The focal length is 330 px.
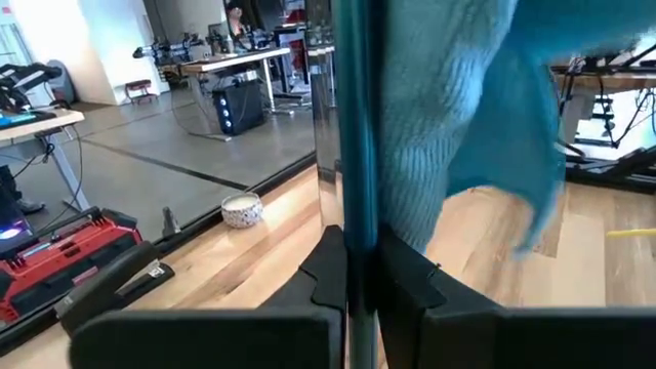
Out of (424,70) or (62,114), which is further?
(62,114)

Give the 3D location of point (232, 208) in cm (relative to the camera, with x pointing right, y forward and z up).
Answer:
(-16.1, 54.3, -3.4)

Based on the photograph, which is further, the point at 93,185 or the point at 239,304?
the point at 93,185

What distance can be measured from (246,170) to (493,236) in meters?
2.642

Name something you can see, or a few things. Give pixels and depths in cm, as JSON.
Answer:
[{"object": "stiff tablet", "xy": [356, 123], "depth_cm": 8.3}]

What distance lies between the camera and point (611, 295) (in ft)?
1.194

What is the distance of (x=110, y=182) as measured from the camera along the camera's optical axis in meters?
2.981

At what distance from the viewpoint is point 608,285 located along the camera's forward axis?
0.378 meters

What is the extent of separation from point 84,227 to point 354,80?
1846 millimetres

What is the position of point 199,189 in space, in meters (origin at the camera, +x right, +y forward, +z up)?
(-1.058, 2.673, -0.011)

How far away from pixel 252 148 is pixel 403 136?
3456 mm

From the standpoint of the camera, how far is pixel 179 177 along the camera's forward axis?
292.6 centimetres

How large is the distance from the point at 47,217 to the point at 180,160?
1.171 m

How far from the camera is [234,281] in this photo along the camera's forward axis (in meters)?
0.433

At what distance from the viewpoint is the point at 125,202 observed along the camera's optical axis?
2597 millimetres

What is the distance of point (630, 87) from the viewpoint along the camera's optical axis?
5.670ft

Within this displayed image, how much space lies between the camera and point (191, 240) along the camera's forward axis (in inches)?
20.91

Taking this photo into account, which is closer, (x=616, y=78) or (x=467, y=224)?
(x=467, y=224)
